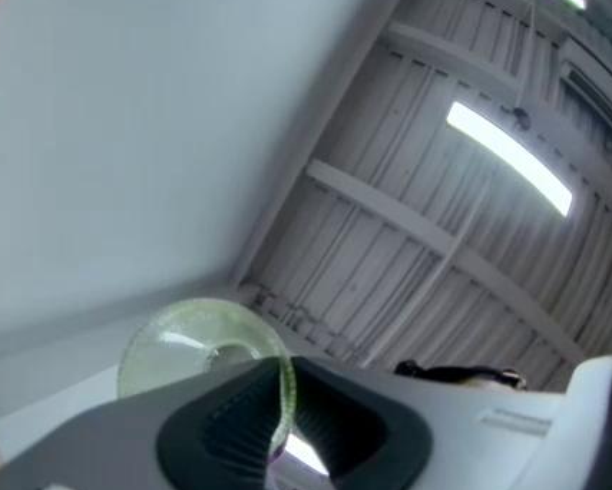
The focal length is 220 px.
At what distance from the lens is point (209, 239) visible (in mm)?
1289

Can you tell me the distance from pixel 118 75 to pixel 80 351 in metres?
1.07

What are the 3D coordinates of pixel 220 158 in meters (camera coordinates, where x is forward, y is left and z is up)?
(1.009, 0.428, 0.450)

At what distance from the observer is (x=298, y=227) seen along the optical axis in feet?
6.65

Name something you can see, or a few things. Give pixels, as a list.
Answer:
- mug (178, 341)

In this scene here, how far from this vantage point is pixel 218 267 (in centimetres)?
155.7

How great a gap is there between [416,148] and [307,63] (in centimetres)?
115.2

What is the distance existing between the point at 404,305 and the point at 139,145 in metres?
2.11

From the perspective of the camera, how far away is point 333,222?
1.96m

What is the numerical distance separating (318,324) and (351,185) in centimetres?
129.9

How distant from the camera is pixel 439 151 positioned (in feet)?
5.60

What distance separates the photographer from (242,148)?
111.6cm

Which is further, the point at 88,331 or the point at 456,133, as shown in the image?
the point at 456,133

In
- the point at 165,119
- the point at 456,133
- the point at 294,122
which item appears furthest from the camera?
the point at 456,133

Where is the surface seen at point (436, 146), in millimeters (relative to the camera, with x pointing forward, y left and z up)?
(1711, -1154, 852)

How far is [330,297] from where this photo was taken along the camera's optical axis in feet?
6.54

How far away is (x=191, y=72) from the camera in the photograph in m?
0.62

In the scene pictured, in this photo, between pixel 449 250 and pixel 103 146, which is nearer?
pixel 103 146
